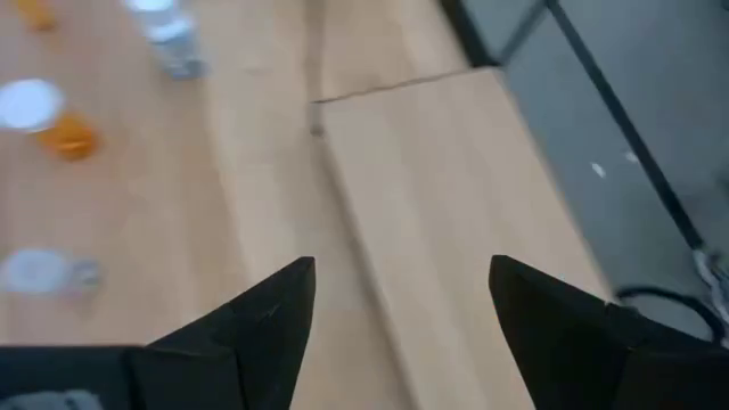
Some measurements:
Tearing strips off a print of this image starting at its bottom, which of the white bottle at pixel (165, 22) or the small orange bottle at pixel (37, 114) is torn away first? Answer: the small orange bottle
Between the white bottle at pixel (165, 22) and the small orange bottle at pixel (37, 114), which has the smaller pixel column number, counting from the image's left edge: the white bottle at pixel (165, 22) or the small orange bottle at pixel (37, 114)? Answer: the small orange bottle
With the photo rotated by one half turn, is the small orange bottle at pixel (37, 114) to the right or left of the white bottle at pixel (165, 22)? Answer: right
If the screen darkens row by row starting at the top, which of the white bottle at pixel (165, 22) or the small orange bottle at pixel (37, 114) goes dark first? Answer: the white bottle
